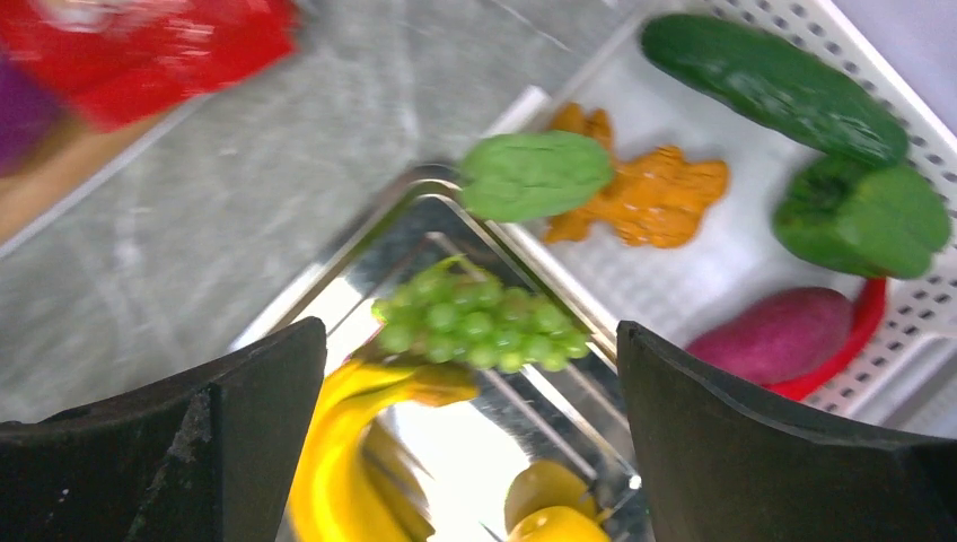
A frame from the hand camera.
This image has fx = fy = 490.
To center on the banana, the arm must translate left.
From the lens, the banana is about 29 centimeters away.
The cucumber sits 26 centimeters from the gripper's fingertips.
